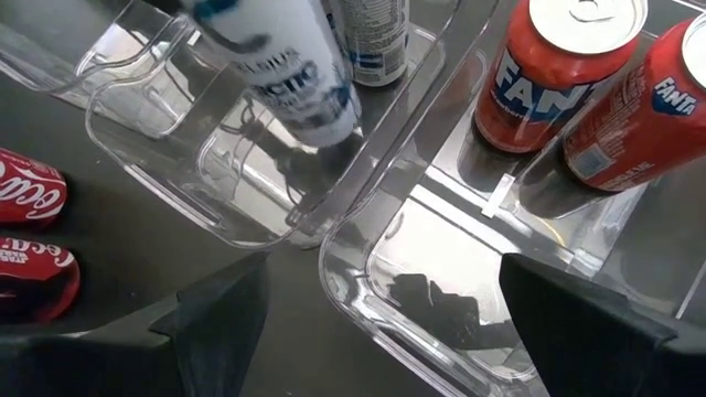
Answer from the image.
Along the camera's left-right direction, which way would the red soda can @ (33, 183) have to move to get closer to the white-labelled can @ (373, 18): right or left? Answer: Right
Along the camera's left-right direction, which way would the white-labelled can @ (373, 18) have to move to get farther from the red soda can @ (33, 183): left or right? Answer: Right
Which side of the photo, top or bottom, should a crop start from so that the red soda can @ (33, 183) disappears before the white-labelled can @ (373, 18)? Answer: Bottom
